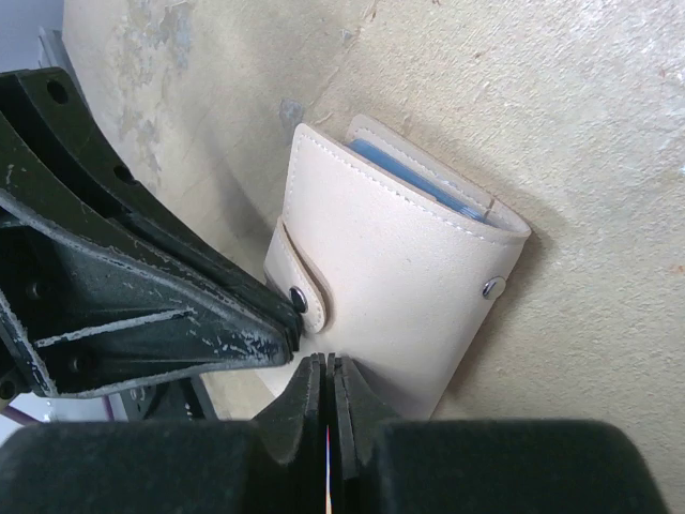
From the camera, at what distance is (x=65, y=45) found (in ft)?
1.431

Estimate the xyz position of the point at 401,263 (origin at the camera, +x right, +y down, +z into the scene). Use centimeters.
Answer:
(1.6, 0.2, 12.4)

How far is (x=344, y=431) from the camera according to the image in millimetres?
85

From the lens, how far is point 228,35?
21.6cm

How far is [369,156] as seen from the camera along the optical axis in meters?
0.142

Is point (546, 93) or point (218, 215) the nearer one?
point (546, 93)

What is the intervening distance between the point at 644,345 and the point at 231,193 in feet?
0.611

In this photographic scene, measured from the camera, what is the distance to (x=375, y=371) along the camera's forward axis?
0.141 metres

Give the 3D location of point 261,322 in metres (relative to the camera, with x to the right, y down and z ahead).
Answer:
(-0.026, 0.021, 0.148)

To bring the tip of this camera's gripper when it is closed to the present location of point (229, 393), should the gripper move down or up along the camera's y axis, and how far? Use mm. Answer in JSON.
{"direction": "down", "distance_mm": 41}

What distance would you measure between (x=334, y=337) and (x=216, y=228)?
0.126m

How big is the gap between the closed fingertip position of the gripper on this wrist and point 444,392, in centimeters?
3.7

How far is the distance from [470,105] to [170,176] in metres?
0.216

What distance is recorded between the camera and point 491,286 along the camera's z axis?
115 millimetres

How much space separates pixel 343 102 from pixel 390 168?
0.043m

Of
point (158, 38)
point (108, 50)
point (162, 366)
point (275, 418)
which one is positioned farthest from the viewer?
point (108, 50)

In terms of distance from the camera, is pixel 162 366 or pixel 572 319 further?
pixel 162 366

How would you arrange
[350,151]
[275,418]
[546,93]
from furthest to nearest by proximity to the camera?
1. [350,151]
2. [546,93]
3. [275,418]

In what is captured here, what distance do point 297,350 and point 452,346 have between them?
0.185 ft

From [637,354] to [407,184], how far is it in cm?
6.6

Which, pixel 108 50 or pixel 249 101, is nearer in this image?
pixel 249 101

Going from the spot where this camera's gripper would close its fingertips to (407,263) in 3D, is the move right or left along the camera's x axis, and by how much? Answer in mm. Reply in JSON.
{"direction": "right", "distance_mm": 22}

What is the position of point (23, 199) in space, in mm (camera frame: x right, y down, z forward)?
(-88, -16, 125)

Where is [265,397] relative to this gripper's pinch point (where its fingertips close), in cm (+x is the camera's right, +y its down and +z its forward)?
(-3.4, 3.4, 8.9)

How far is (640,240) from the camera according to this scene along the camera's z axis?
10.1 cm

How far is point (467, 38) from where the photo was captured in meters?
0.126

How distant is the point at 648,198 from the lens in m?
0.099
